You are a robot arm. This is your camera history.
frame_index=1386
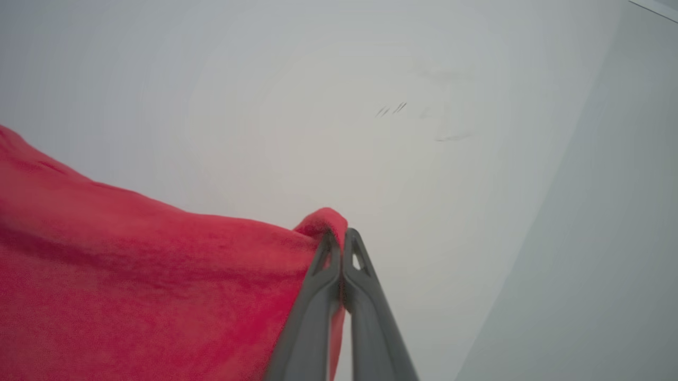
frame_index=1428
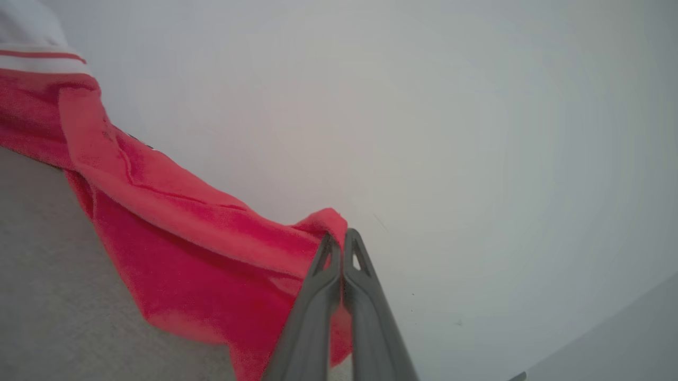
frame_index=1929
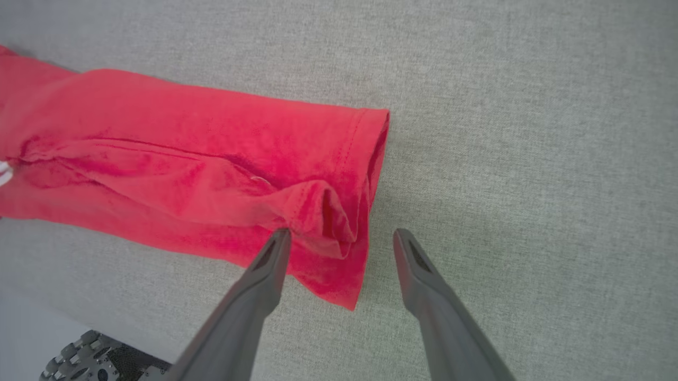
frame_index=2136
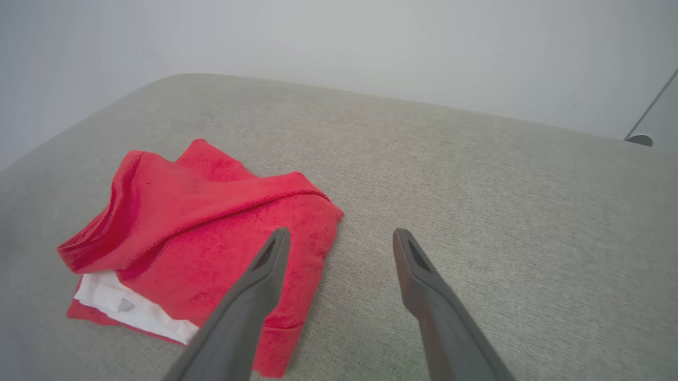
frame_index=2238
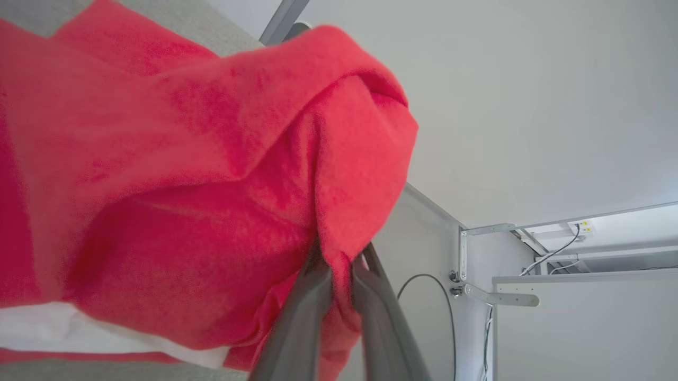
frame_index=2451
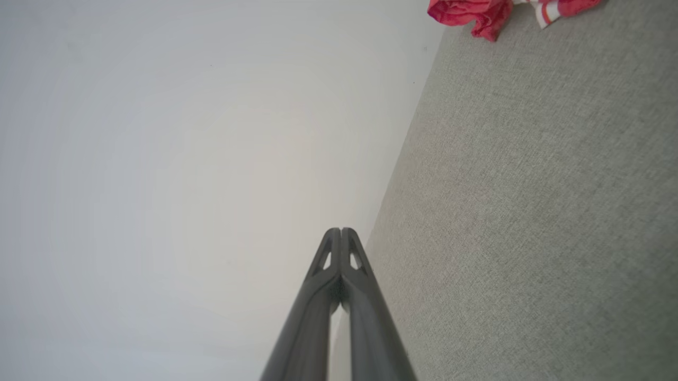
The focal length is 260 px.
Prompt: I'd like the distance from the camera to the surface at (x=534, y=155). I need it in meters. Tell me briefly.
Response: Maybe 0.158 m.

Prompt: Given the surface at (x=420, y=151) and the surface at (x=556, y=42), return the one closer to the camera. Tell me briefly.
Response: Looks like the surface at (x=556, y=42).

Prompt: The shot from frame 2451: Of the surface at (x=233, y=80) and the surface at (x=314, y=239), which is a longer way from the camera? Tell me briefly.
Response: It's the surface at (x=314, y=239).

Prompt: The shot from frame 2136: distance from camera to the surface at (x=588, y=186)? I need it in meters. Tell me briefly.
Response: 0.241 m.

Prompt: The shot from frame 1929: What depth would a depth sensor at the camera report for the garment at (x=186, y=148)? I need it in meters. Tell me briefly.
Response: Depth: 0.171 m.

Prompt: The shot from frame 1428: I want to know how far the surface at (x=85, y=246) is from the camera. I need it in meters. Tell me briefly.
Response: 0.175 m or so.

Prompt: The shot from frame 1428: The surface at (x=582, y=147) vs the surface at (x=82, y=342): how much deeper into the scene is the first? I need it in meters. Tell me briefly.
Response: The surface at (x=582, y=147) is 0.143 m farther back.

